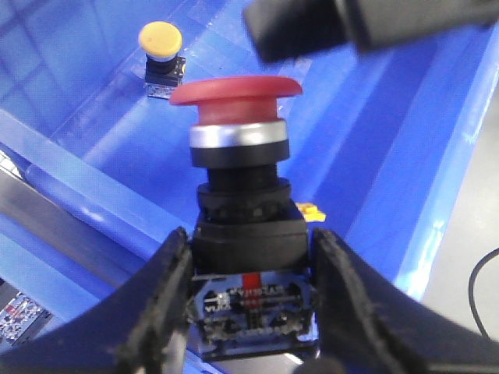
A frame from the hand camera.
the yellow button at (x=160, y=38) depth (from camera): 34.6 centimeters
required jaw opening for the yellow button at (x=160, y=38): 3.8 centimeters
